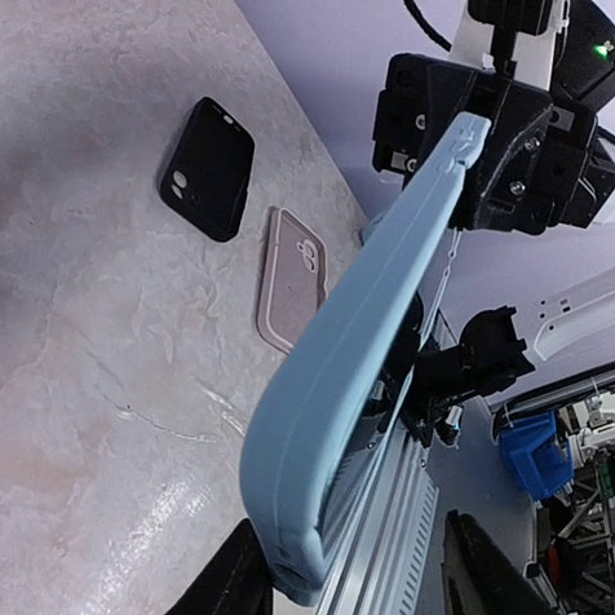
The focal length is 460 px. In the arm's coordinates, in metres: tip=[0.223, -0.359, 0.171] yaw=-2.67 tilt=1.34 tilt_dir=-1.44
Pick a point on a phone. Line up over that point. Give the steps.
Phone: at (204, 180)
Spot straight below the gripper: (69, 552)
Gap right in the image ≈ 0.008 m
Gap up in the image ≈ 0.292 m
Image right, in the arm's axes = (cos(yaw), sin(yaw)) = (cos(-2.67), sin(-2.67)) = (-0.891, -0.454)
Image up, in the arm's axes = (-sin(yaw), cos(yaw)) = (0.454, -0.891)
Move = gap right × image right + gap up × image up = 0.008 × (-0.891, -0.454) + 0.292 × (0.454, -0.891) = (0.125, -0.264) m
New position = tip + move = (0.223, -0.359) + (0.125, -0.264) = (0.348, -0.623) m
Length of the move = √(0.125² + (-0.264)²) = 0.292 m
Lined up before moving (within 0.02 m)? 0.292 ≥ 0.02, so no
